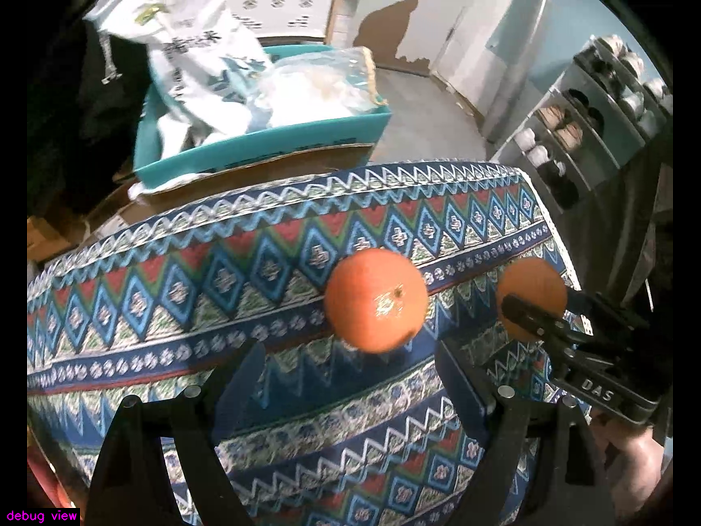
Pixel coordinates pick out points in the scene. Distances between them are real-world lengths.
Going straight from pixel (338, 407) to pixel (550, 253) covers thirty-one centimetres.
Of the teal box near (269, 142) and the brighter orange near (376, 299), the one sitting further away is the teal box.
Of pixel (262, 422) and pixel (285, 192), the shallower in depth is pixel (262, 422).
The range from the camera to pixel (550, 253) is twenty-four centimetres.
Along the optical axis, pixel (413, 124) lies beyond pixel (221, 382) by eighty-four centimetres.
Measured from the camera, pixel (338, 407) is sixteen centimetres away.
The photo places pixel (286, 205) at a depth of seventeen centimetres.
